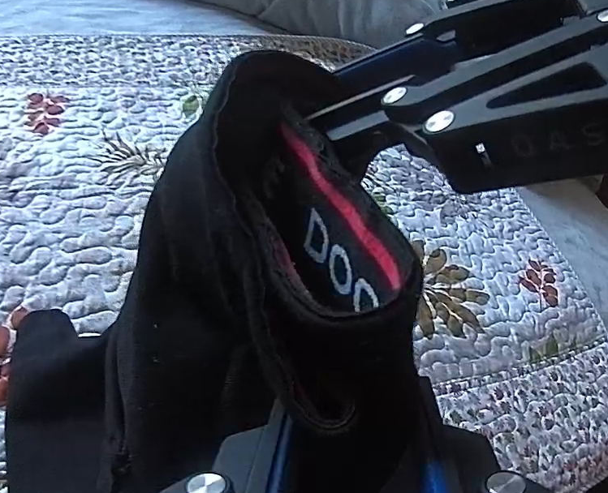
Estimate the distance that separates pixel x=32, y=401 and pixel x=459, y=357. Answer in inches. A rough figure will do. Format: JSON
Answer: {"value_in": 15}
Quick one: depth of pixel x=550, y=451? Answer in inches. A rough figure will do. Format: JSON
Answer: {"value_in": 17}
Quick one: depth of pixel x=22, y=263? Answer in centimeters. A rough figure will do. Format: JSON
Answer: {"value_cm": 38}
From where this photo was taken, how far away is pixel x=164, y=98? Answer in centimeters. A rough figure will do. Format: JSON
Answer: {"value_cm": 62}
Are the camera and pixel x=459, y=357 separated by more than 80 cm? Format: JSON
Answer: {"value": false}
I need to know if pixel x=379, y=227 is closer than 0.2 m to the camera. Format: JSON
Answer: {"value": true}
